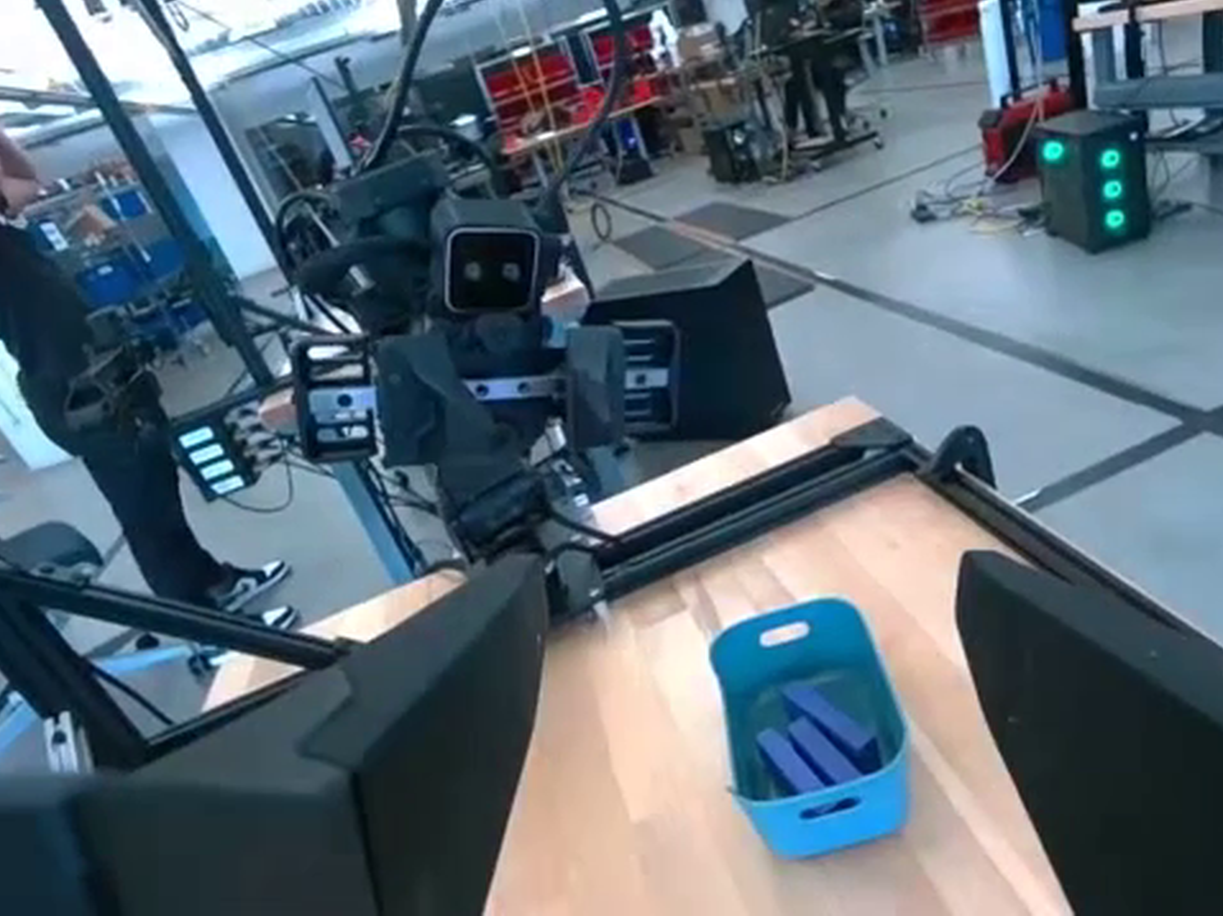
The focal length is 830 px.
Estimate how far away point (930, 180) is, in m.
5.119
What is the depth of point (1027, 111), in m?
4.318
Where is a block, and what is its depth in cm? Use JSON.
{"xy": [807, 702], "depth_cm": 52.8}
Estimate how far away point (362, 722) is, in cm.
6.2
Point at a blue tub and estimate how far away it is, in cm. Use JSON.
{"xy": [807, 643], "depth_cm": 56.7}
